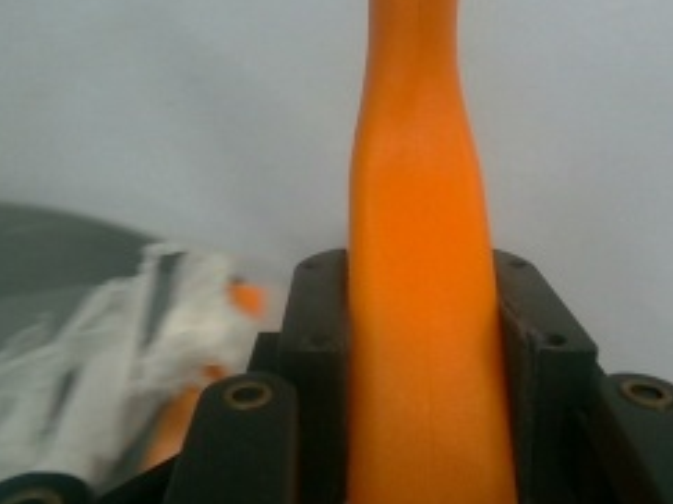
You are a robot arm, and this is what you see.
- pixel column 95, row 236 range from camera: 19 cm
- farther from camera (pixel column 314, row 455 vs pixel column 178, row 42): pixel column 178, row 42
- pixel column 638, row 270 camera depth: 16 cm
- camera depth of pixel column 596, row 372: 7 cm
- straight-line distance pixel column 638, row 270 to pixel column 178, row 42: 18 cm
- distance from camera to pixel column 582, row 217: 17 cm
- point-to-point distance pixel column 314, row 455–pixel column 596, row 372: 4 cm
